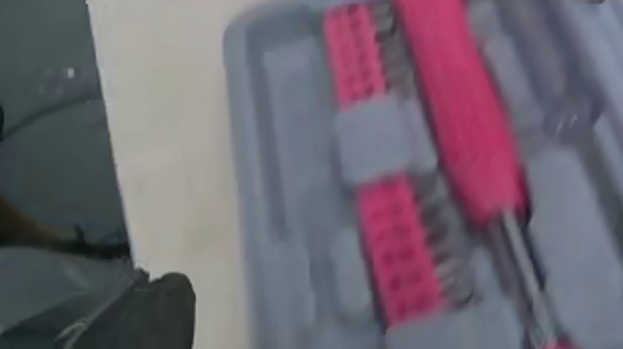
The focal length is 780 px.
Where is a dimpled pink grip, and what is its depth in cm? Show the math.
Position in the image: (466, 108)
Edge pixels: (428, 106), (493, 87)
Size in the image = √((493 − 428)² + (106 − 87)²) = 68 px
Physical size ≈ 2.1 cm
Distance from the camera = focal length × physical size ÷ size in the image = 780 × 2.1 ÷ 68 = 24.1 cm
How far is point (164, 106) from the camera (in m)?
0.297
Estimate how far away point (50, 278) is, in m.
0.412
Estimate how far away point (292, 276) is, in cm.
22.7
